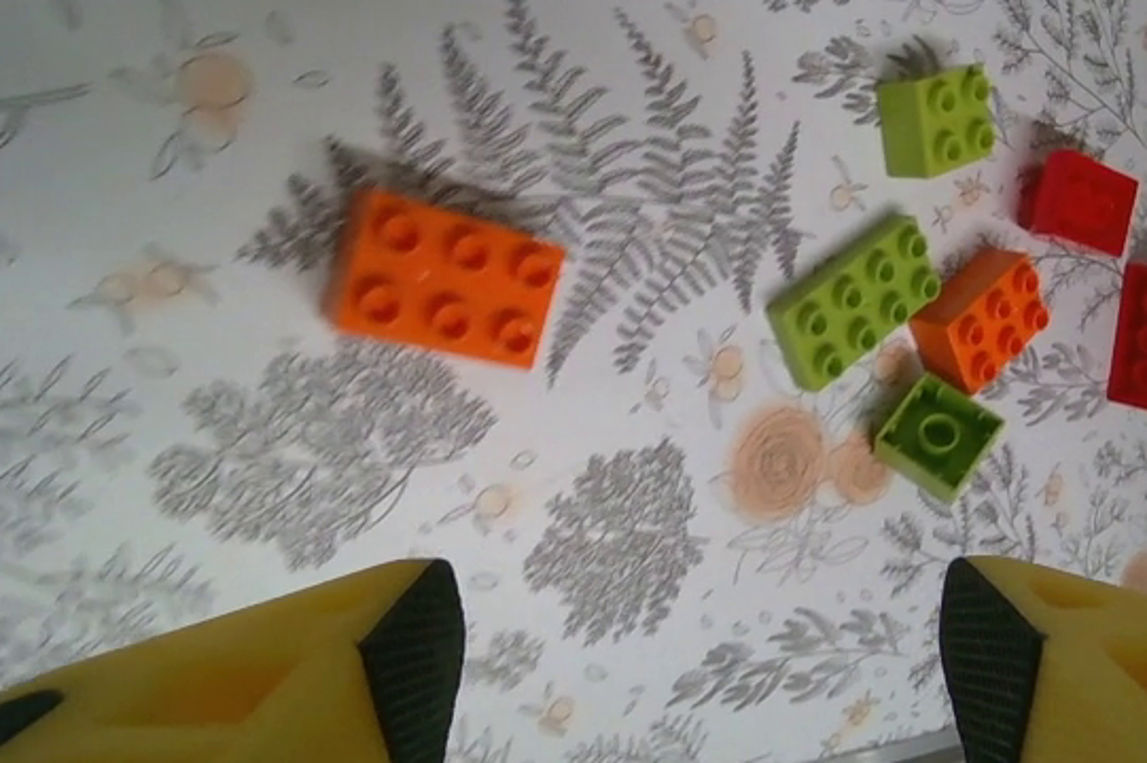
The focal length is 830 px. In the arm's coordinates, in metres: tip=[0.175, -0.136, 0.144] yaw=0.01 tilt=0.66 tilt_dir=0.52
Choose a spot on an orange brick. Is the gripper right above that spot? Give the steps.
Orange brick: pixel (444, 276)
Where the gripper would land: (397, 371)
Error right in the image ≈ 0.006 m
Error up in the image ≈ 0.025 m
Image right, in the arm's axes = (cos(yaw), sin(yaw)) = (cos(0.01), sin(0.01)) = (1.000, 0.010)
Image up, in the arm's axes = (-sin(yaw), cos(yaw)) = (-0.010, 1.000)
Move = error right × image right + error up × image up = 0.006 × (1.000, 0.010) + 0.025 × (-0.010, 1.000) = (0.006, 0.025) m
New position = tip + move = (0.175, -0.136) + (0.006, 0.025) = (0.181, -0.111) m
Length of the move = √(0.006² + 0.025²) = 0.026 m
Lined up (within 0.02 m)? 0.026 ≥ 0.02, so no
